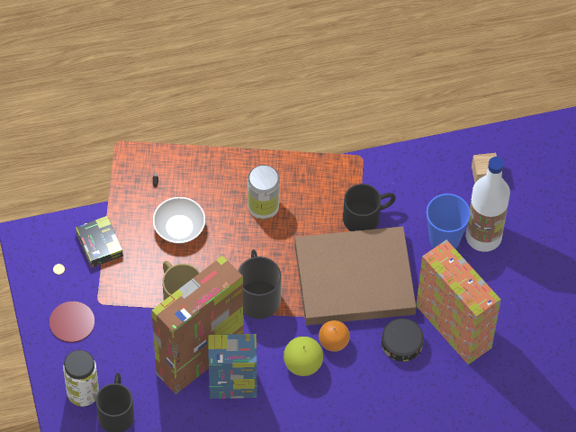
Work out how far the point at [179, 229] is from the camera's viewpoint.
The camera is 17.4 feet from the point at [179, 229].

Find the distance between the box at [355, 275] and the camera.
Around 17.1 feet.

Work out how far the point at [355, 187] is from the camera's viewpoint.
About 17.3 feet from the camera.

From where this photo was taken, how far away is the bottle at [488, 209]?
That's 16.8 feet.

